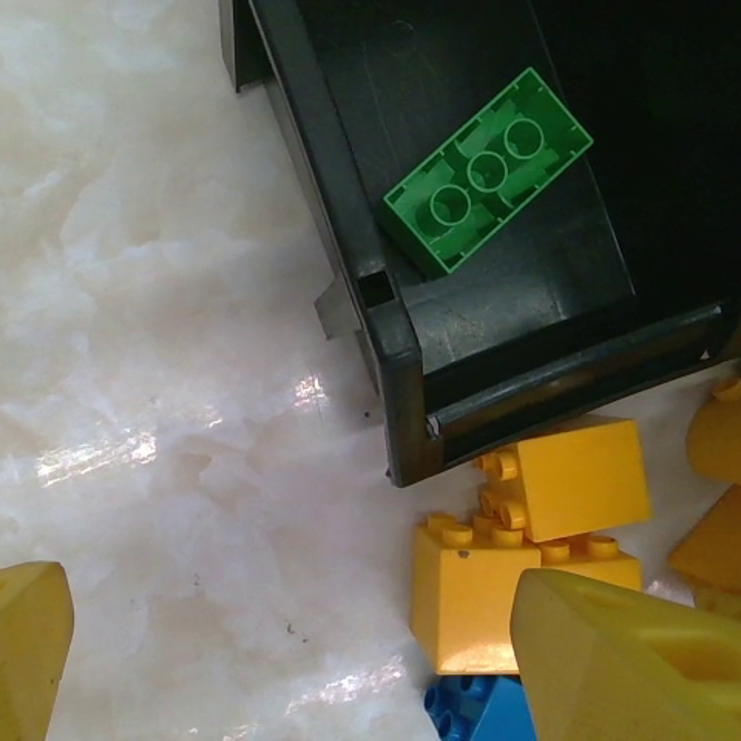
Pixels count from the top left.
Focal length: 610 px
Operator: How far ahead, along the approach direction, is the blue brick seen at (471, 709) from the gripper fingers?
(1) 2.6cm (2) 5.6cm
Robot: 2
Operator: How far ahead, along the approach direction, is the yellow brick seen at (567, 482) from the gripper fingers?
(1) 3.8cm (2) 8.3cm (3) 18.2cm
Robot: 2
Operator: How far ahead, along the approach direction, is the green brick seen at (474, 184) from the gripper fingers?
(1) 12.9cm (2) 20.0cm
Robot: 1
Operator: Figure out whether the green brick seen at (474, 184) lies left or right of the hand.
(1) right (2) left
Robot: 1
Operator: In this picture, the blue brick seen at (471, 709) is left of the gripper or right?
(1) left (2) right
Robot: 2
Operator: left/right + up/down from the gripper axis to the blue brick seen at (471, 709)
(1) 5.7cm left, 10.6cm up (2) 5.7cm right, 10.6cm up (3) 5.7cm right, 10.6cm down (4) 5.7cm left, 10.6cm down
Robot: 3
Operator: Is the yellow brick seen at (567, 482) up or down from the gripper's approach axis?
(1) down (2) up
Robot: 1
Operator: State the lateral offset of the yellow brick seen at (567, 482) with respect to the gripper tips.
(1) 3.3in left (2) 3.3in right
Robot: 2
